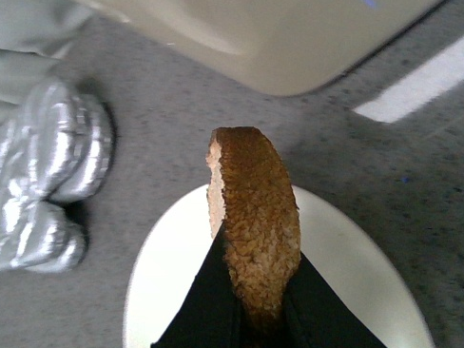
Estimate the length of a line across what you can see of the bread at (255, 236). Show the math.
Actual span: about 4.9 cm
Opposite edges: (243, 127), (267, 334)
Span in the image = sqrt((267 - 243)^2 + (334 - 127)^2) = 208 px
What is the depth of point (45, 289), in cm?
36.2
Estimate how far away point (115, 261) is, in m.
0.30
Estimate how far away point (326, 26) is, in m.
0.15
